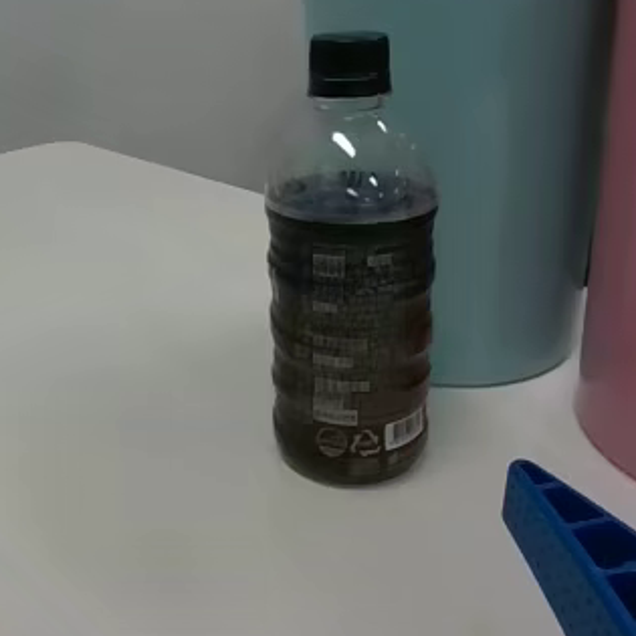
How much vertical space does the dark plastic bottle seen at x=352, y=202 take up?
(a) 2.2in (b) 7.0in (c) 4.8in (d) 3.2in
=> (b) 7.0in
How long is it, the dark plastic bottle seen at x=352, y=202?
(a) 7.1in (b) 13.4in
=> (a) 7.1in
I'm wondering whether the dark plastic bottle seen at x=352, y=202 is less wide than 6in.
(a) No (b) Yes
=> (b) Yes
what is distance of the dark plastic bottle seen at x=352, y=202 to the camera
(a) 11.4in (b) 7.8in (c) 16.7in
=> (a) 11.4in
